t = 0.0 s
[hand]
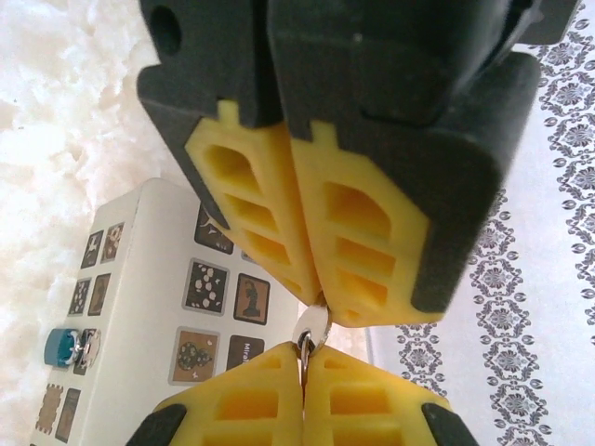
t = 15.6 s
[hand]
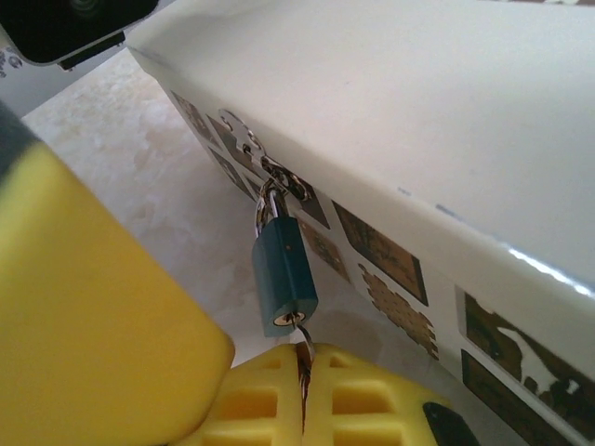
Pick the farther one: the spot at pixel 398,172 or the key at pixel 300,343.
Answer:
the key at pixel 300,343
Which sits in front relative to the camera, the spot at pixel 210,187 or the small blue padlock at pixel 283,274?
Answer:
the small blue padlock at pixel 283,274
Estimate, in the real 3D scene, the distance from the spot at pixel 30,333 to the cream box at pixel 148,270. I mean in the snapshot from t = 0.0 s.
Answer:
around 101 mm
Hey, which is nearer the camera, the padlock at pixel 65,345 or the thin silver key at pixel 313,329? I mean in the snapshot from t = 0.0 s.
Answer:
the thin silver key
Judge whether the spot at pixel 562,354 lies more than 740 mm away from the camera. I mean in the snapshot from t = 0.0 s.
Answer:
no
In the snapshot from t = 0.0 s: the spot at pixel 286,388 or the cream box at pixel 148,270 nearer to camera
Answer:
the spot at pixel 286,388
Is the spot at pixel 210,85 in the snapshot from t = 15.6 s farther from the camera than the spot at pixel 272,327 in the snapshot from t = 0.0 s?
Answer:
no
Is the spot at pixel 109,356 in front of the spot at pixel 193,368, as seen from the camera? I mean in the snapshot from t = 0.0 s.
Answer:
yes
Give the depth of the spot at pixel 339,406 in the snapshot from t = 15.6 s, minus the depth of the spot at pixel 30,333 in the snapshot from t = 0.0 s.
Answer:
-185 mm
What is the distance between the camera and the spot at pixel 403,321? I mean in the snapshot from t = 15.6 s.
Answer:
around 112 mm
